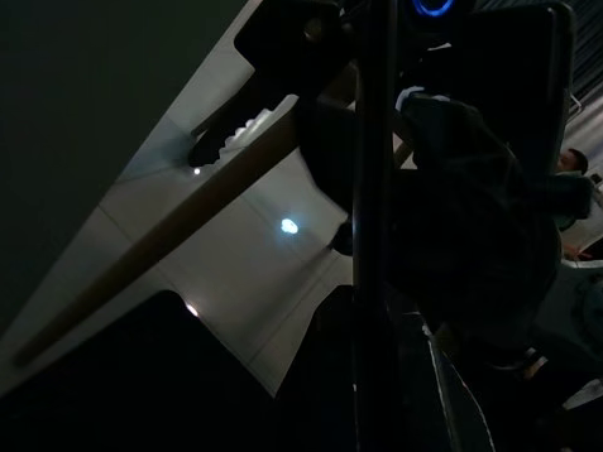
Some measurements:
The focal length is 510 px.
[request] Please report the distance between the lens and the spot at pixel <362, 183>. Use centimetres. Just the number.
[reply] 9.6
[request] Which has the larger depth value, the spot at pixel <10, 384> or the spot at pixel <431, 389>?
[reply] spot at pixel <10, 384>
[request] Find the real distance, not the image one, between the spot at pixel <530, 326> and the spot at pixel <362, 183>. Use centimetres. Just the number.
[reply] 19.5
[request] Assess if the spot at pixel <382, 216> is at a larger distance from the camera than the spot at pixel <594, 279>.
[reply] no
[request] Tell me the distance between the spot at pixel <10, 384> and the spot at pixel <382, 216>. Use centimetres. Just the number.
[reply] 92.3
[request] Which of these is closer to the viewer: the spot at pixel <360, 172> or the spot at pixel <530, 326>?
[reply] spot at pixel <360, 172>
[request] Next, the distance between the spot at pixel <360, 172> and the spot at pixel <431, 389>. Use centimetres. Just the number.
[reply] 4.3
